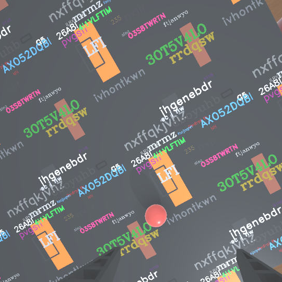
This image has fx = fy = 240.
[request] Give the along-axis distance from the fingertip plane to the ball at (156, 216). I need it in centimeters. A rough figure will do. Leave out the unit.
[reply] 26
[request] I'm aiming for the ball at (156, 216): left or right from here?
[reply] left
